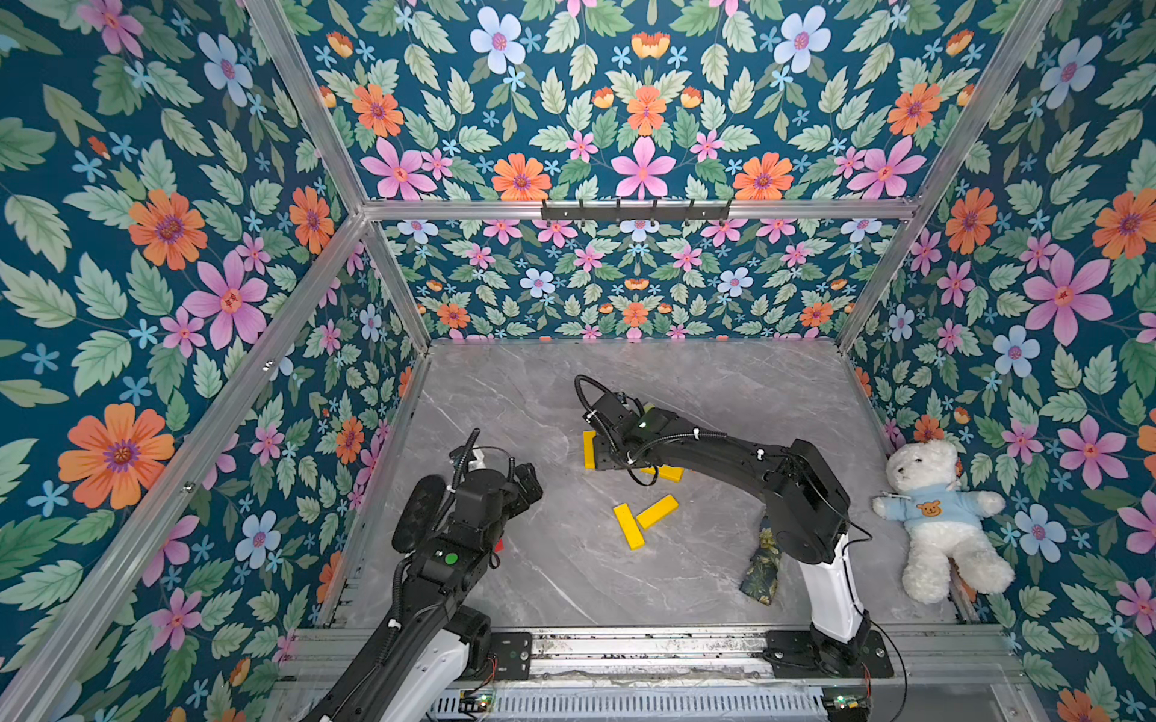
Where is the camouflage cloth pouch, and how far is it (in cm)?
(759, 580), 80.5 cm
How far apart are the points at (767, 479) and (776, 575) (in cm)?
40.7
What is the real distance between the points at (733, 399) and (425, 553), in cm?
79.4
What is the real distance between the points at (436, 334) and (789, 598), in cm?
108.1
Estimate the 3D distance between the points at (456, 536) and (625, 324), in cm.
76.1
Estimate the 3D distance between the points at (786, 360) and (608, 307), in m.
0.499
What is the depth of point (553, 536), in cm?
89.4
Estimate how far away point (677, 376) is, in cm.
115.4
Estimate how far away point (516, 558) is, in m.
0.864
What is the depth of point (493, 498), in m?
0.613
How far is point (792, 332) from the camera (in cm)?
125.2
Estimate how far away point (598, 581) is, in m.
0.836
